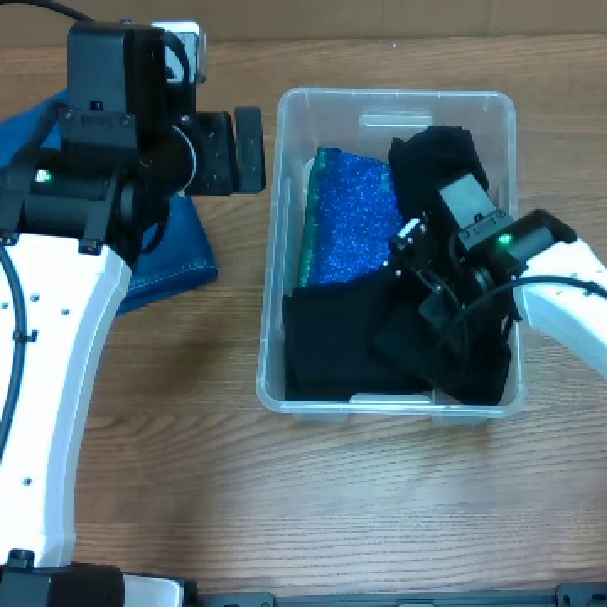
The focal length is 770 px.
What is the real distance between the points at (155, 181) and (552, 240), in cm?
29.6
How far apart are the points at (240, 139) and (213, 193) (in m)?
0.05
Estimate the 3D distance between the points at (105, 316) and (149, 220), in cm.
6.8
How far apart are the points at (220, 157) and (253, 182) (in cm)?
3.8
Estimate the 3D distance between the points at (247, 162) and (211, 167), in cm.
3.1
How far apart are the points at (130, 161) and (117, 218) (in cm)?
3.8
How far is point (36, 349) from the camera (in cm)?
41.6
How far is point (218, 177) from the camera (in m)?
0.62
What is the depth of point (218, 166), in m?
0.62
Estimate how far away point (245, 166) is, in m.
0.63
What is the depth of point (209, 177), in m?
0.62
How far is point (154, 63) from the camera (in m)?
0.50
